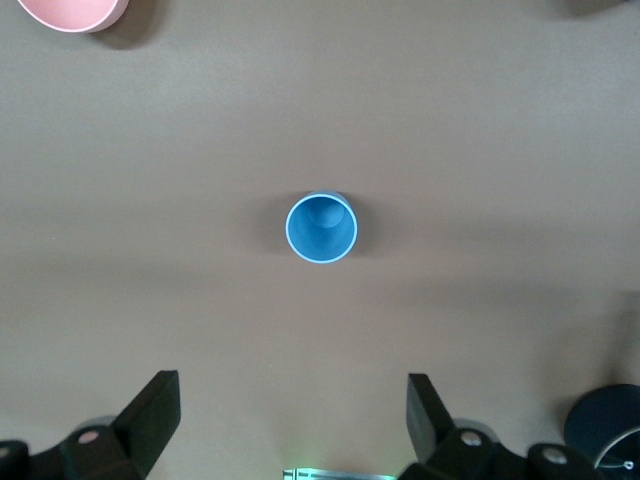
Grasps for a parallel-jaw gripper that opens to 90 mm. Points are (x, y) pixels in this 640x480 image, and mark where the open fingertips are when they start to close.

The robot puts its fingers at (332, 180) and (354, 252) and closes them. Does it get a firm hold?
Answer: Yes

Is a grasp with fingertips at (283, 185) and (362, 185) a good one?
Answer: No

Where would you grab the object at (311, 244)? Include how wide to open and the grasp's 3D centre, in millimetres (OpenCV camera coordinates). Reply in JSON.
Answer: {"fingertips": [[283, 218], [359, 207]], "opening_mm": 89, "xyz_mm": [-1, -33, 449]}

